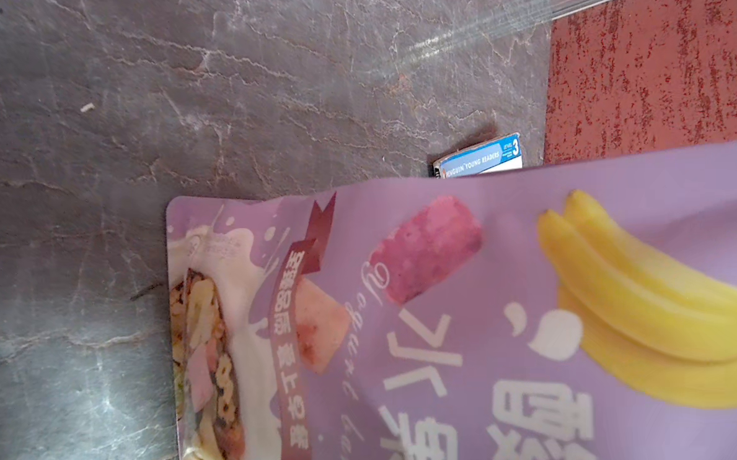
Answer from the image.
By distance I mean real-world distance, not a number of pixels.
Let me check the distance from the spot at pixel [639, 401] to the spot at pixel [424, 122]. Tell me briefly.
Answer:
I get 307 millimetres.
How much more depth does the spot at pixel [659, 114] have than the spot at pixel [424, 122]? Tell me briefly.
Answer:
About 253 millimetres.
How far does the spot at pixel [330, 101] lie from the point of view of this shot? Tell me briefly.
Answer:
I'd say 267 millimetres.
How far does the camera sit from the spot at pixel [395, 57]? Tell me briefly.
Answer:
Close to 328 millimetres.
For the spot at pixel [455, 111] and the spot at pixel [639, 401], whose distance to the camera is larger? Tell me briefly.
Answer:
My answer is the spot at pixel [455, 111].
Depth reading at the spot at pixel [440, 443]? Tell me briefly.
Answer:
I'd estimate 87 millimetres.
